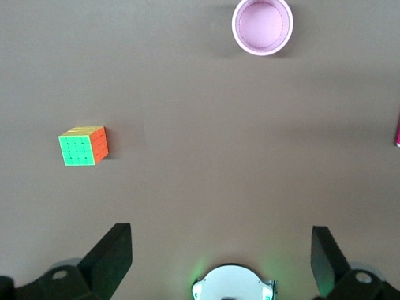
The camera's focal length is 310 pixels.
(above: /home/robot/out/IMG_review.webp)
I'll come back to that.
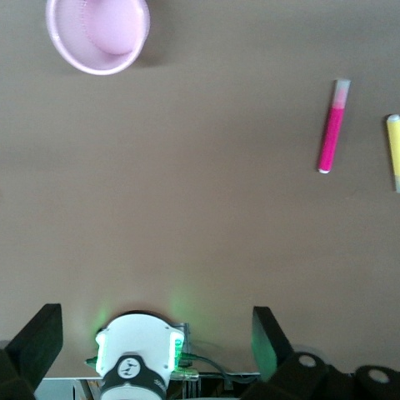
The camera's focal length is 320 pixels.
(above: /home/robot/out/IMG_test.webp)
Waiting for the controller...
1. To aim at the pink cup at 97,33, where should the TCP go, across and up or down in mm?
Left by 85 mm and up by 244 mm
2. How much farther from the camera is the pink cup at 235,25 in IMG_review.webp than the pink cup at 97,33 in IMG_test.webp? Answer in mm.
82 mm
